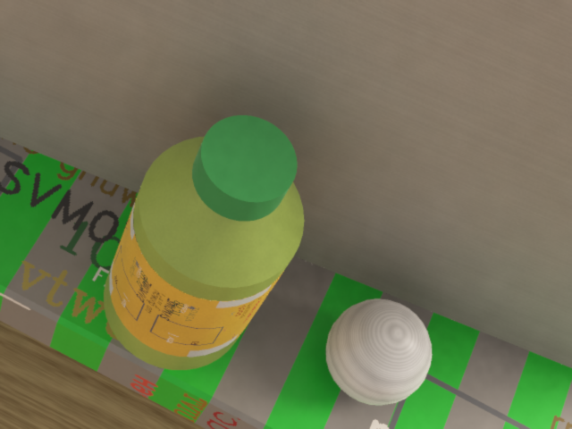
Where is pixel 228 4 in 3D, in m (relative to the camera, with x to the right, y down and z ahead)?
(-0.018, -0.064, 0.364)

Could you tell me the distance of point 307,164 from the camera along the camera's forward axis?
425 millimetres

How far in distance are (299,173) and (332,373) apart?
0.251ft

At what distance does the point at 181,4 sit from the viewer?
371 mm

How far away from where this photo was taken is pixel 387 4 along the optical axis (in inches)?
13.56

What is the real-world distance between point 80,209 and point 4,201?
29 mm

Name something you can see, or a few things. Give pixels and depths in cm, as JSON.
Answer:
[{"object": "ball", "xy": [378, 352], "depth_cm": 43.1}]

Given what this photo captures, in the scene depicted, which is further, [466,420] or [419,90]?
[466,420]

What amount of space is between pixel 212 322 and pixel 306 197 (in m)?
0.07

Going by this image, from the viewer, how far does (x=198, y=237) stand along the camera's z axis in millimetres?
370

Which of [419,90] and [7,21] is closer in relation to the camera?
[419,90]

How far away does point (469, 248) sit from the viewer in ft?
1.45

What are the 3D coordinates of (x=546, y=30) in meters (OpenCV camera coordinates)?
(0.073, -0.051, 0.335)

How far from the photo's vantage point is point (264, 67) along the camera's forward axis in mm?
385

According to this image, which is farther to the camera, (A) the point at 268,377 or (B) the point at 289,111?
(A) the point at 268,377

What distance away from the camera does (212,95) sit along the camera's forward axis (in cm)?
40.6

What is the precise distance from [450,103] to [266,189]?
0.07 meters

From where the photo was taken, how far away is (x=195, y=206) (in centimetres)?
36.8
